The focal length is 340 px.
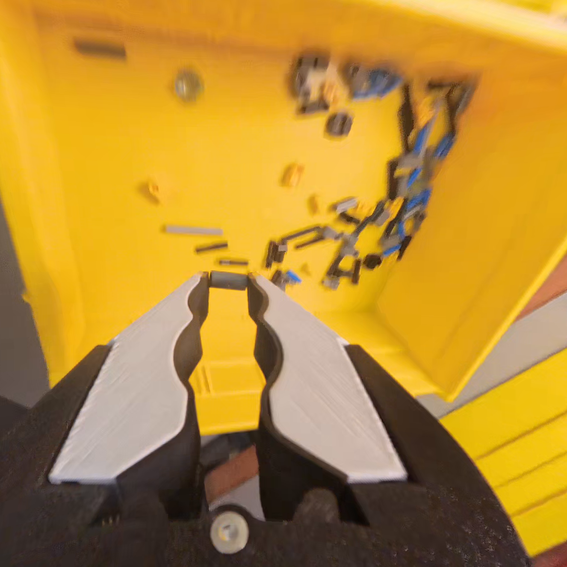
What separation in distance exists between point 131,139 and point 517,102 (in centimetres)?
22.9

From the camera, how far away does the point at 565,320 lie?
13.77 inches

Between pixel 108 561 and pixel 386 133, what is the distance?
0.873 ft

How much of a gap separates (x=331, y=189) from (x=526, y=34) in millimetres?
129

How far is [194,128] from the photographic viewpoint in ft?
0.670

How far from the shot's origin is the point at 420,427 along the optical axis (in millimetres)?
75

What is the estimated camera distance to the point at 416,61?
0.207 meters

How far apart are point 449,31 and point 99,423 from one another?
17.0 cm

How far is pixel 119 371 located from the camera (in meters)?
0.078

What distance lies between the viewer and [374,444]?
0.070 m

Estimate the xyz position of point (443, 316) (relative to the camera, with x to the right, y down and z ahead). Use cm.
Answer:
(11.7, 2.8, 28.3)

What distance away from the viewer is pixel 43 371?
0.255 meters

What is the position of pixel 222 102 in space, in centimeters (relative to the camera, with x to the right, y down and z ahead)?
(-3.8, -10.2, 20.3)

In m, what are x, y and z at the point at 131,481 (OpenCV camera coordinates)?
(-0.028, 0.036, 0.057)

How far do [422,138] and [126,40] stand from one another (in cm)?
19.3

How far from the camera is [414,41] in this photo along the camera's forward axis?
16.2 cm

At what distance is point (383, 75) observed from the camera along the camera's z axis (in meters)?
0.227
